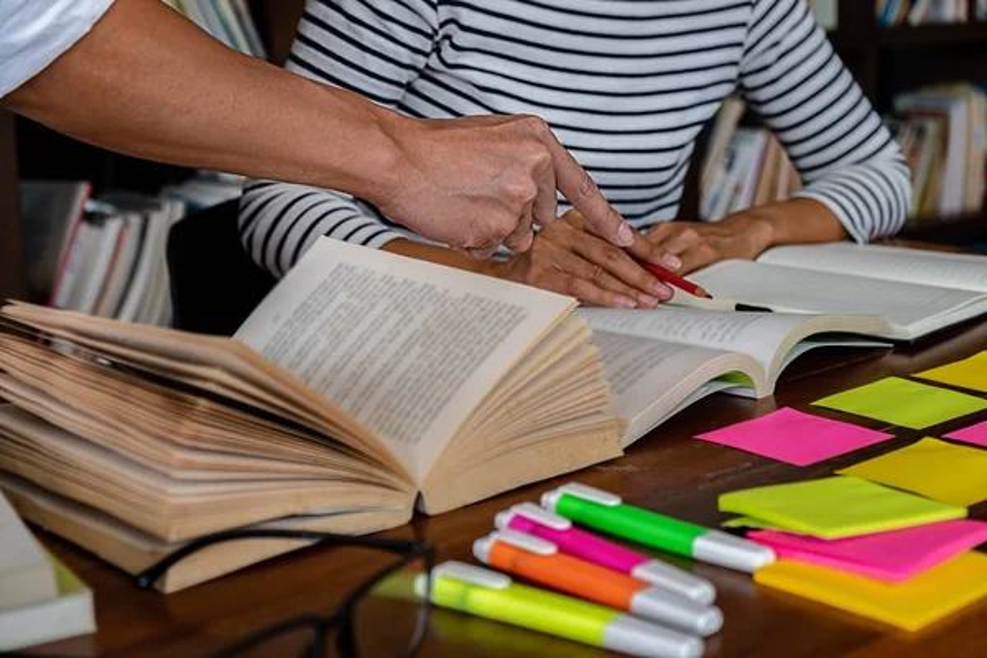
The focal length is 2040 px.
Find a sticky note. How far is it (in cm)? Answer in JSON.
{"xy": [838, 507], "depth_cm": 88.7}
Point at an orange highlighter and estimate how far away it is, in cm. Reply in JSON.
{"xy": [593, 583], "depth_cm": 81.6}
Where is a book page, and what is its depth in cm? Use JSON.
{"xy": [398, 341], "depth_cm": 99.3}
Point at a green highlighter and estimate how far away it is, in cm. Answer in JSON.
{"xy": [655, 528], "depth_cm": 87.3}
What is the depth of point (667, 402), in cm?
103.7
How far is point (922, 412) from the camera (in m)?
1.061
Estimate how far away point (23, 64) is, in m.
0.906
